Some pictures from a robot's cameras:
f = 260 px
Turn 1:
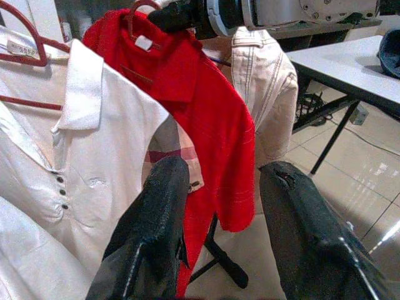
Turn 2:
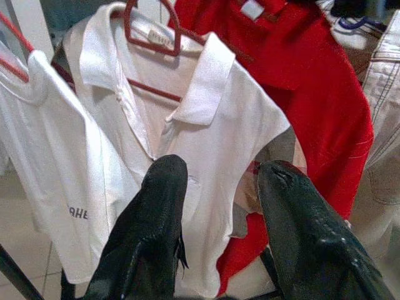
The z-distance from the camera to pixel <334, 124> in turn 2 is 12 inches.
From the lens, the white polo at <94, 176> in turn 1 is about 14 inches away.
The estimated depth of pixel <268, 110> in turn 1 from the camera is 19 inches.
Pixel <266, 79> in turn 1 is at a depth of 17 inches.
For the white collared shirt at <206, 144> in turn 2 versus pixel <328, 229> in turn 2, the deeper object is the white collared shirt at <206, 144> in turn 2.
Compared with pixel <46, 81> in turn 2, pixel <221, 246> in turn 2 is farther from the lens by 7 inches.
